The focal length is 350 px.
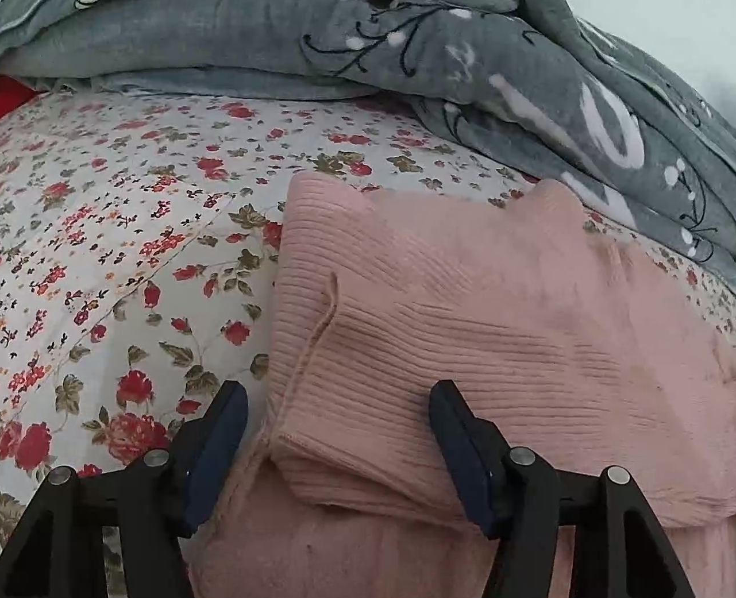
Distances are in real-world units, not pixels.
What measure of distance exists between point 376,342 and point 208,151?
202 mm

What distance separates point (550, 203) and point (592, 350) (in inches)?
4.44

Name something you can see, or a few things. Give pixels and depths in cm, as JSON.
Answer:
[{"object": "bed", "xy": [74, 266], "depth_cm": 12.8}, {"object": "pink knit garment", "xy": [488, 312], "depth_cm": 14.6}]

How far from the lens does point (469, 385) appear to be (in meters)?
0.113

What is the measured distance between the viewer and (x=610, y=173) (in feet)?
0.871

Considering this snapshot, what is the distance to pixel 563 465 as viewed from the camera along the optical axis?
0.103 metres

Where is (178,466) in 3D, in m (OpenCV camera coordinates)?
(-0.043, 0.039, 0.066)

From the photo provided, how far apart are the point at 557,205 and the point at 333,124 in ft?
0.639

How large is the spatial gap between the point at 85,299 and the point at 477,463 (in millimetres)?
161

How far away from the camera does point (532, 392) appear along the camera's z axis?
0.382 feet

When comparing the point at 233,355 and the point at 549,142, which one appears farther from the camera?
the point at 549,142

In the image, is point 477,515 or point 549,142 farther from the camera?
point 549,142

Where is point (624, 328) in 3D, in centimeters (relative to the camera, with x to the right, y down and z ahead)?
(15.9, 1.8, 17.6)

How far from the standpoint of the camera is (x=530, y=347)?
0.427ft

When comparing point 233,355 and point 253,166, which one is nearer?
point 233,355

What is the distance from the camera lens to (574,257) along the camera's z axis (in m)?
0.202

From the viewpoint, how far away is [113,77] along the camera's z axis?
280 millimetres

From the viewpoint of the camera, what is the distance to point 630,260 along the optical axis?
0.734 feet
